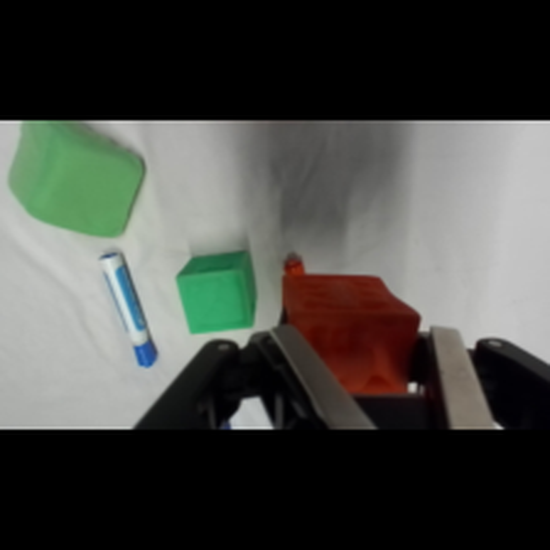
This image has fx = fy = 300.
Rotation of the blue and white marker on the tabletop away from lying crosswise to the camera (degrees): 80
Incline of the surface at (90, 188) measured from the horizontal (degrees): 40
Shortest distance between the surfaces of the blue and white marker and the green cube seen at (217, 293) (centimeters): 6.3
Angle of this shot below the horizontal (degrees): 71
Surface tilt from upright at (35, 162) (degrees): 58
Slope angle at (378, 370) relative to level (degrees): 9
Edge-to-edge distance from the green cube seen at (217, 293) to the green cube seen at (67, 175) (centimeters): 6.4
